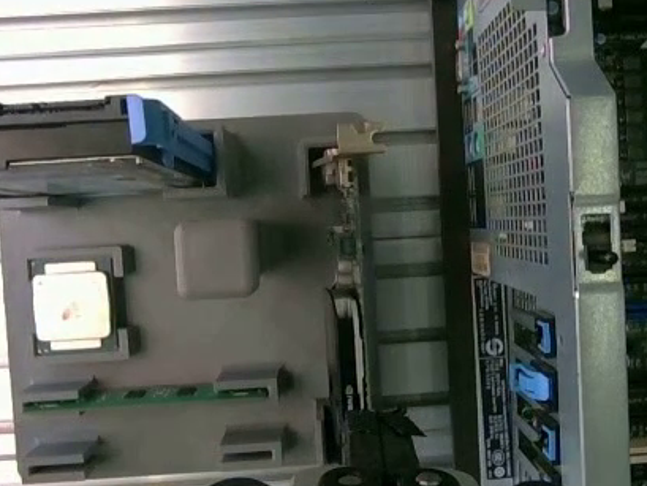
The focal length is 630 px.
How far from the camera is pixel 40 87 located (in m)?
0.376

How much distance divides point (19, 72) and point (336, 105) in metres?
0.189

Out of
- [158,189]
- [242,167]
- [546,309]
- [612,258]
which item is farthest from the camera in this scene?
[242,167]

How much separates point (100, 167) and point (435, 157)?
0.206 metres

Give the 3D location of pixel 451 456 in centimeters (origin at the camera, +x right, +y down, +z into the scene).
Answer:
(7.8, 13.0, 37.5)

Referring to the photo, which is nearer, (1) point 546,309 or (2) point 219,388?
(1) point 546,309

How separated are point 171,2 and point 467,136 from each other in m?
0.192

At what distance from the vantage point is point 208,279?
0.757 ft

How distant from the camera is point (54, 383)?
36.4 cm

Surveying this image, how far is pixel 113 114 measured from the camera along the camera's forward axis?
0.219m

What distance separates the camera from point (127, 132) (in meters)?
0.219

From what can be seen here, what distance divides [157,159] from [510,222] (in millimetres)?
155

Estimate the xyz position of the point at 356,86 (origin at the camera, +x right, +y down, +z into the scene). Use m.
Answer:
(0.020, -0.094, 0.372)

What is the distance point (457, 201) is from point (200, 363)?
179mm

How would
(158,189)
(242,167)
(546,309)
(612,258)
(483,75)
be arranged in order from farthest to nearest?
1. (242,167)
2. (158,189)
3. (483,75)
4. (546,309)
5. (612,258)

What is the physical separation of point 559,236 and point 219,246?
0.403ft

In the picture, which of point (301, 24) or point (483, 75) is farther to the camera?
point (301, 24)

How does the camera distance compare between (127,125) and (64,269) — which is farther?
(64,269)

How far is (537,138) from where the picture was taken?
0.236m

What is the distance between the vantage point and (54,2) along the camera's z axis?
37.4 cm

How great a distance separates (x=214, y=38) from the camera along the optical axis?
1.224ft

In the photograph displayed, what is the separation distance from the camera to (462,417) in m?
0.364

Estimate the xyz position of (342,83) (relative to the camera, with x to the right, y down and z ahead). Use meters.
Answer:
(0.012, -0.096, 0.372)
